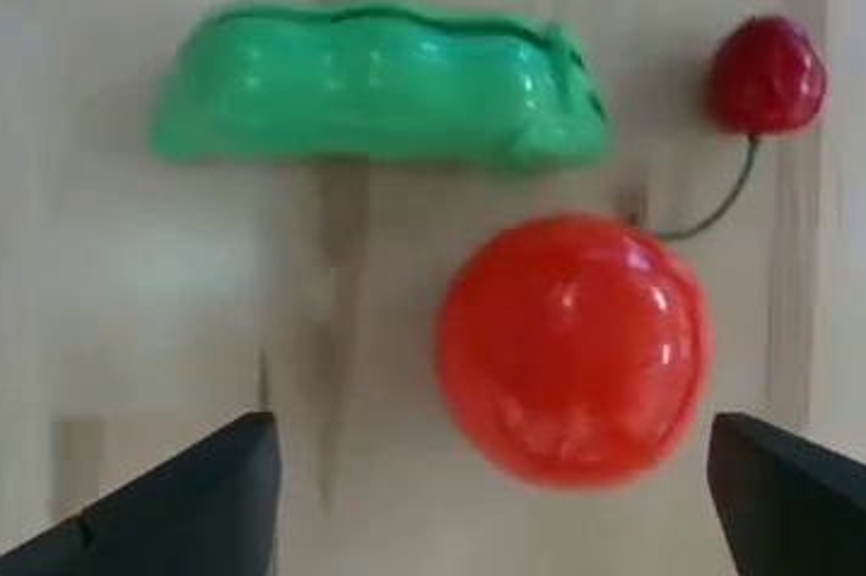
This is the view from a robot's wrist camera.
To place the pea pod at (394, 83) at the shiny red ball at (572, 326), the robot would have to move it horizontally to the right in the image.
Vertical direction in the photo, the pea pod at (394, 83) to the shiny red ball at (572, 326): down.
